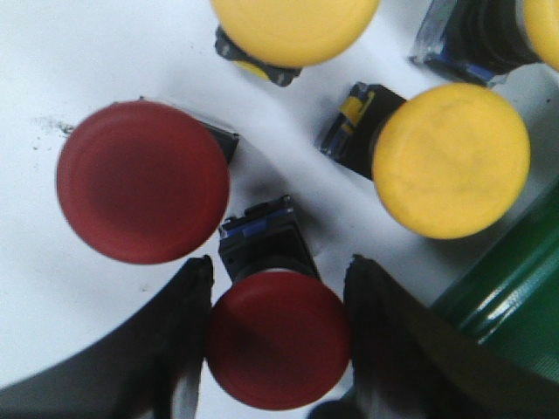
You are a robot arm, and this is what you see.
Q: Tell me the distance from the viewpoint to the surface at (469, 365). I need it in centimeters. A rough figure will do.
A: 7 cm.
Q: The surface at (492, 42) or the surface at (238, 336): which one is nearer the camera?
A: The surface at (238, 336).
Q: the surface at (175, 38) further than 40 cm from cam
A: No.
Q: Please compare the surface at (42, 250) and the surface at (445, 236) and say which is nearer to the camera.
A: The surface at (445, 236).
